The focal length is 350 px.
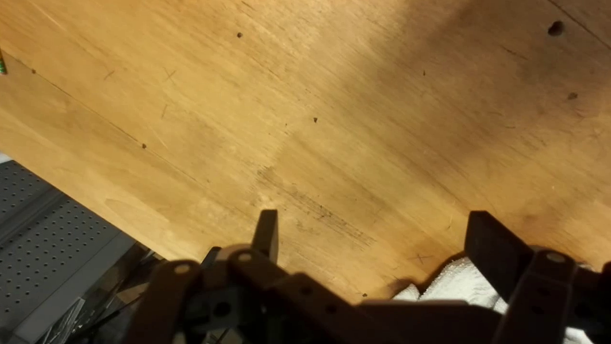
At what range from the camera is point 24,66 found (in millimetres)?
377

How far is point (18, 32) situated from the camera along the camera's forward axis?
0.355 metres

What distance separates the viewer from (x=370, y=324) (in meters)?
0.077

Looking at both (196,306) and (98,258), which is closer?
(196,306)

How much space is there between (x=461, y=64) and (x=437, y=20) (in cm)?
3.6

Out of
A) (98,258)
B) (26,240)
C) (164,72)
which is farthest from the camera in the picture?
(98,258)

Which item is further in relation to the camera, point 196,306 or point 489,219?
point 489,219

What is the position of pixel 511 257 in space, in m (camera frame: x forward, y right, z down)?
(0.126, 0.074, 0.031)

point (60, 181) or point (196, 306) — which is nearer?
point (196, 306)

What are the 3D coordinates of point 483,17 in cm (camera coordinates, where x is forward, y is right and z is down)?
(23.5, 11.9, -10.3)

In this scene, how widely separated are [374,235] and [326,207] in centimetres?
5.7

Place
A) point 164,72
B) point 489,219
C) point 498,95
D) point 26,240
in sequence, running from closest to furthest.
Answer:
1. point 489,219
2. point 498,95
3. point 164,72
4. point 26,240

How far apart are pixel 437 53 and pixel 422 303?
209 mm

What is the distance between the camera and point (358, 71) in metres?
0.277

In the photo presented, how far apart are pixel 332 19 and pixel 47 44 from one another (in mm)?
291

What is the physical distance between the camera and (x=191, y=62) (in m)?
0.315

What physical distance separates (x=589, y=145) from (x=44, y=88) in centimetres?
51.2

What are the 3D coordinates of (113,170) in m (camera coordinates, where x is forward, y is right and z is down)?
(0.419, -0.228, -0.002)

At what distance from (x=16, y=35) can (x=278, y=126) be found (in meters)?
0.287

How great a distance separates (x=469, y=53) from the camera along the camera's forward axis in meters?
0.249

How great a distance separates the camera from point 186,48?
12.18 inches

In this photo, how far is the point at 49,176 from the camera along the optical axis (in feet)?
1.506

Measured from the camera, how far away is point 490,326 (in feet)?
0.283
